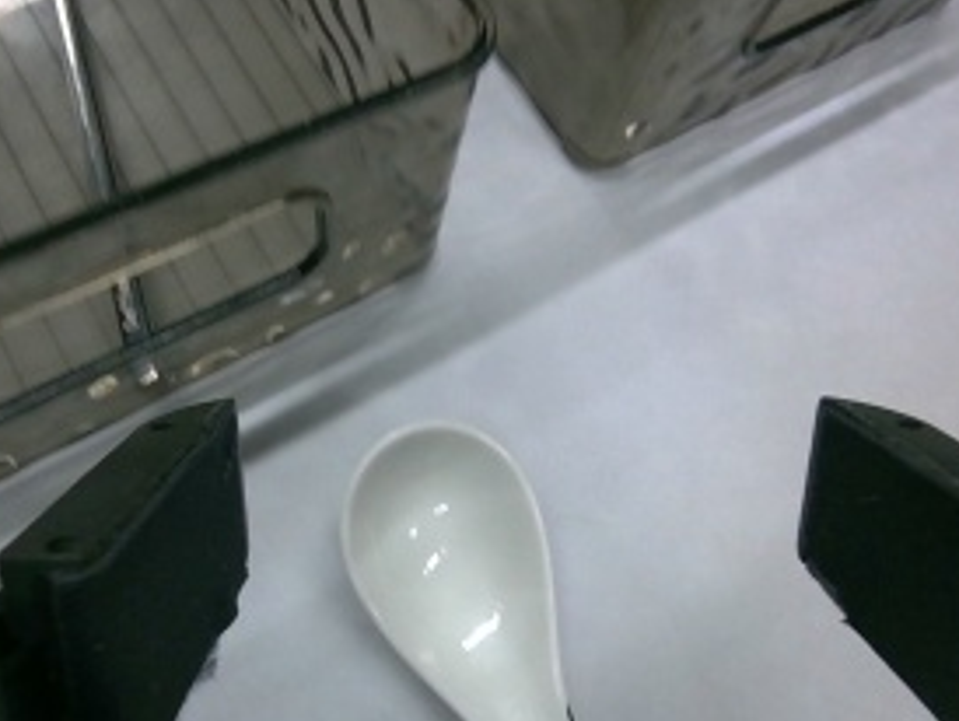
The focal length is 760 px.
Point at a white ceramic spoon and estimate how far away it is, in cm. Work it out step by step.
Position in the image: (442, 523)
Edges: (391, 642), (552, 608)
Size in pixels = sqrt((552 - 391)^2 + (642 - 608)^2) = 165 px
True size: about 3.7 cm
Depth = focal length * true size / size in pixels = 760 * 3.7 / 165 = 17.0 cm
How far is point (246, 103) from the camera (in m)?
0.199
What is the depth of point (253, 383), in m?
0.179
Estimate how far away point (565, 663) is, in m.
0.169
